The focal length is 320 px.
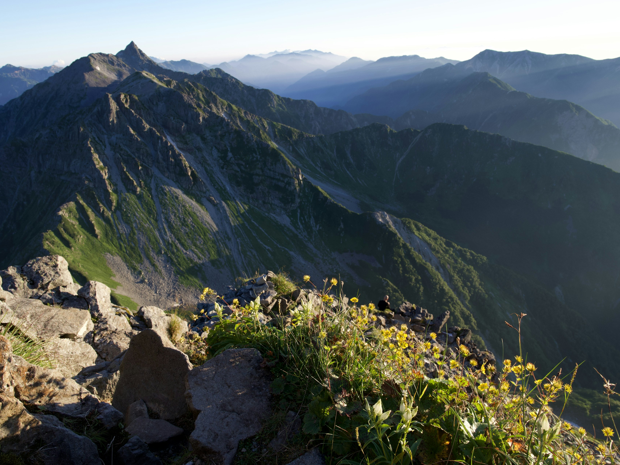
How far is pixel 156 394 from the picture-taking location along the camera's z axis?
7.39 m

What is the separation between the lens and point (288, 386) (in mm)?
6168

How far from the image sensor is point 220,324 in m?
7.78

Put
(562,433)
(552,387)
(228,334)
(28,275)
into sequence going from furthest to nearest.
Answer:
(28,275)
(228,334)
(562,433)
(552,387)

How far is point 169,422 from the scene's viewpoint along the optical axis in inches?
267

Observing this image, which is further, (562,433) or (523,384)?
(562,433)

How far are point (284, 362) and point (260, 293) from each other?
11266mm

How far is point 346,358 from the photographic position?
19.5ft

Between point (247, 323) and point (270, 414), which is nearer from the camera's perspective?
point (270, 414)

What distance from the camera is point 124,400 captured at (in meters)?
7.71

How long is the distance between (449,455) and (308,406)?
2.07 metres

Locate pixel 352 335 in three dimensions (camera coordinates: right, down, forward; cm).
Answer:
(84, 206, 641)

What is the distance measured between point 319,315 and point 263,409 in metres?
2.01

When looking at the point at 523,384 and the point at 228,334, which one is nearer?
the point at 523,384

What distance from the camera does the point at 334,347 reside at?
6.02 meters

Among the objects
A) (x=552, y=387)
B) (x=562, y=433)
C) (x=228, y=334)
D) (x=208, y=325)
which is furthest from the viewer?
(x=208, y=325)

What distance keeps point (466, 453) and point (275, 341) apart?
395cm

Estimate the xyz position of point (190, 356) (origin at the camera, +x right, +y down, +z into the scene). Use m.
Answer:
(-3.26, 3.42, 8.81)

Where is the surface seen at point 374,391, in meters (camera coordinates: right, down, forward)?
(1.08, 2.69, 5.45)

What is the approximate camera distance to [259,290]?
18.3m

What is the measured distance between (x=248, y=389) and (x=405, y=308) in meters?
21.1

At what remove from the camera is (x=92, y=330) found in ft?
45.5

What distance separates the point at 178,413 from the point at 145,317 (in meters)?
11.2
